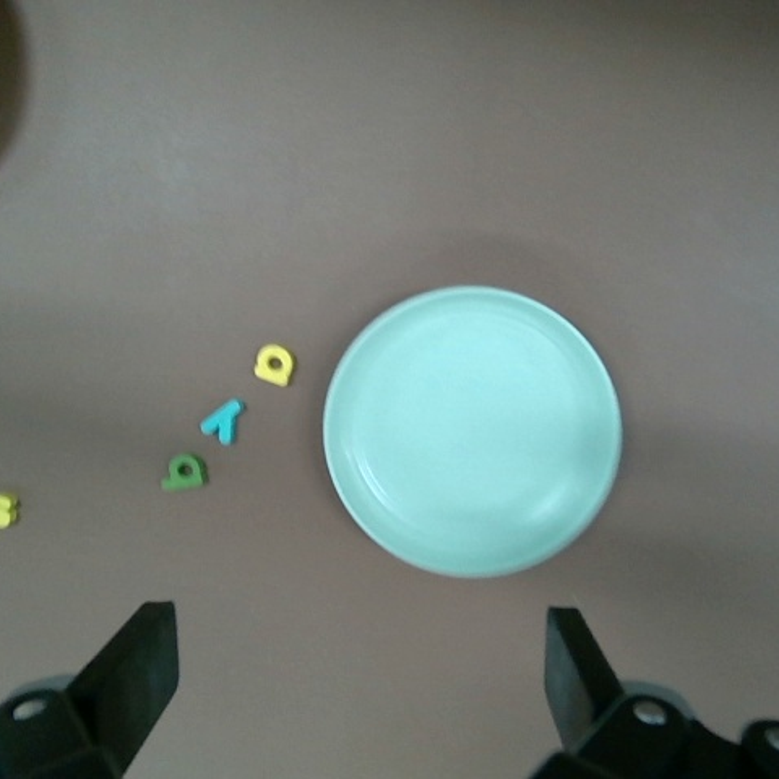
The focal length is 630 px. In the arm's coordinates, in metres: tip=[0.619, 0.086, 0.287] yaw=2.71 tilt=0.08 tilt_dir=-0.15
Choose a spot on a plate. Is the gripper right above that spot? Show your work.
Plate: at (474, 409)
Where the gripper would land: (419, 421)
Offset right in the picture ≈ 0.039 m
Offset up in the picture ≈ 0.008 m
Picture right, in the arm's axes = (cos(yaw), sin(yaw)) = (cos(2.71), sin(2.71)) = (-0.908, 0.418)
Picture up, in the arm's axes = (-sin(yaw), cos(yaw)) = (-0.418, -0.908)
Move = offset right * picture right + offset up * picture up = 0.039 * (-0.908, 0.418) + 0.008 * (-0.418, -0.908) = (-0.039, 0.009) m
New position = tip + move = (0.619, 0.086) + (-0.039, 0.009) = (0.580, 0.095) m
Length of the move = sqrt((-0.039)^2 + 0.009^2) = 0.040 m
Lined up (within 0.02 m)? 0.040 >= 0.02, so no
